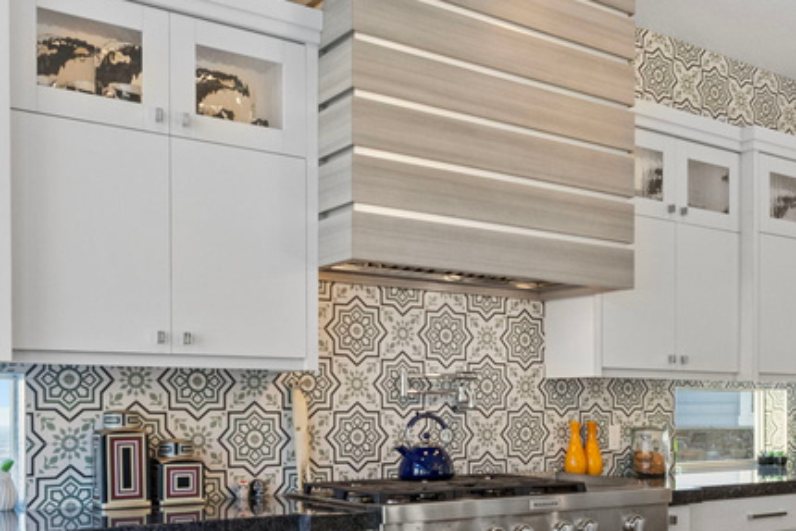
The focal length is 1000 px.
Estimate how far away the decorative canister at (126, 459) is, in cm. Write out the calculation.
Edges: (120, 413), (123, 518)
Actual span ~ 30.2 cm
Apparent span = sqrt((123 - 120)**2 + (518 - 413)**2) = 105 px
Depth = focal length * actual span / apparent span = 1000 * 30.2 / 105 = 287.6 cm
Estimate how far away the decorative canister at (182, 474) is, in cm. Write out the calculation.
Edges: (178, 440), (178, 508)
Actual span ~ 20.1 cm
Apparent span = 508 - 440 = 68 px
Depth = focal length * actual span / apparent span = 1000 * 20.1 / 68 = 295.6 cm
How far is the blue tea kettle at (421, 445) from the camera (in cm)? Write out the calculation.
Edges: (425, 410), (425, 481)
Actual span ~ 24.8 cm
Apparent span = 481 - 410 = 71 px
Depth = focal length * actual span / apparent span = 1000 * 24.8 / 71 = 349.3 cm
